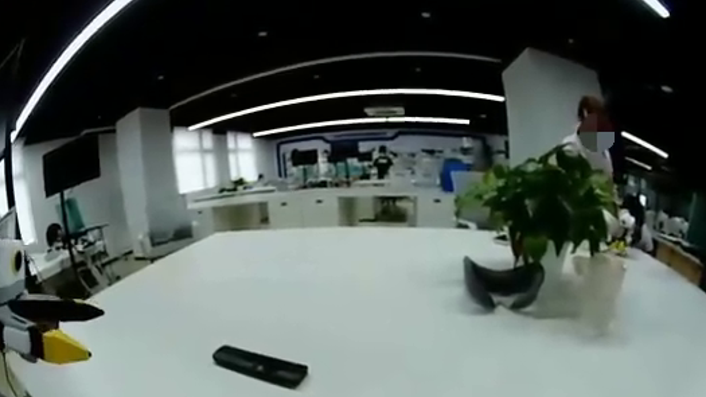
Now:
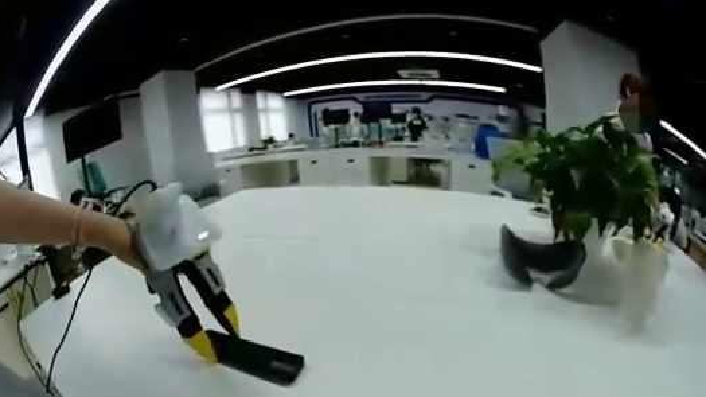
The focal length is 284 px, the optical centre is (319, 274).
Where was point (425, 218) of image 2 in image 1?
[393, 255]
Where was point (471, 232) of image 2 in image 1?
[437, 264]
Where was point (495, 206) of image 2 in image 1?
[459, 238]
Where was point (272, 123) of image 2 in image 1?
[242, 163]
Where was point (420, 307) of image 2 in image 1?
[392, 336]
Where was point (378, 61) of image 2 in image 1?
[346, 100]
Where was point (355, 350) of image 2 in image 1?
[337, 376]
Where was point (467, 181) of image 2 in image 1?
[432, 215]
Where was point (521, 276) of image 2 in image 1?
[484, 301]
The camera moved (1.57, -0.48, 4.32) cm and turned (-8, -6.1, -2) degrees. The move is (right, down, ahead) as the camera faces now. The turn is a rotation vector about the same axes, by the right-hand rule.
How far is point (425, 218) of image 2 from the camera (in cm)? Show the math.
Match in image 1: (393, 255)
Lens distortion: small
Corrected for the turn = (393, 255) rotated by (8, 6.1, 2) degrees = (430, 216)
Disparity in x = 430 − 425 = 5 px, too small to triangulate
Depth by eye ≈ 71.5 cm
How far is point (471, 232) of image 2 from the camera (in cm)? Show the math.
Match in image 1: (437, 264)
Lens distortion: too large to triangulate
Depth by eye ≈ 61.6 cm
